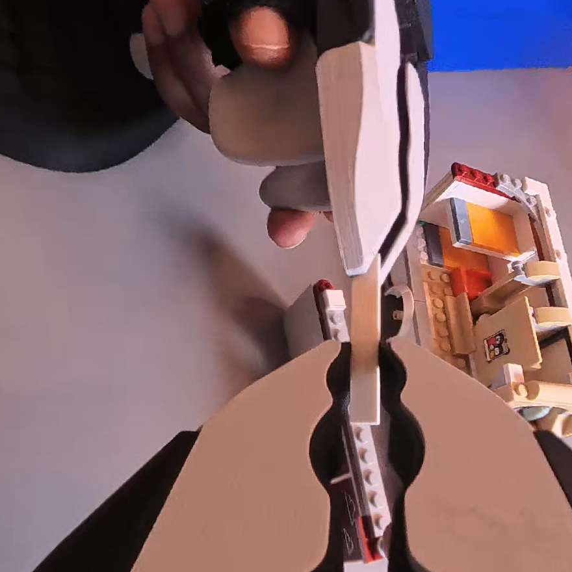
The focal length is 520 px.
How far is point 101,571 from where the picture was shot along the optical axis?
6.9cm

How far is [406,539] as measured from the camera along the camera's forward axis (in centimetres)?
6.7

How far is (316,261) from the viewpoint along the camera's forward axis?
27.1 centimetres

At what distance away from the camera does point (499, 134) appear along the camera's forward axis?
1.304 feet

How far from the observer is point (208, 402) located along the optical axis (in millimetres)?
214

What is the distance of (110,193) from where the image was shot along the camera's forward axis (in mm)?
246

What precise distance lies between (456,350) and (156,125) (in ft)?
0.562

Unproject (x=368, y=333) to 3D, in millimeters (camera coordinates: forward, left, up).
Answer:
(140, -23, -14)

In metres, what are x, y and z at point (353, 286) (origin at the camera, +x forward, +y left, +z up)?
(0.146, -0.020, -0.002)

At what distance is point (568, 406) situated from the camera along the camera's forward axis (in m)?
0.196

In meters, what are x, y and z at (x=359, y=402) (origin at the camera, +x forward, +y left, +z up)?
(0.135, -0.020, -0.032)

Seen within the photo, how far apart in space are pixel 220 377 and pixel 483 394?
142 millimetres

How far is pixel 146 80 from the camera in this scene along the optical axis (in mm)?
261

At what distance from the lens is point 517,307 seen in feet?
0.745
